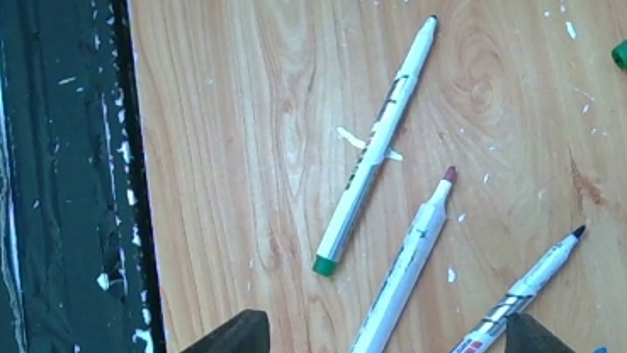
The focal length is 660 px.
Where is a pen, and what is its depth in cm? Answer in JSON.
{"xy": [347, 209], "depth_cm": 29.6}
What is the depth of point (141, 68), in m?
0.33
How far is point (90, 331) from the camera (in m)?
0.31
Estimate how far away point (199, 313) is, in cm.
30.8
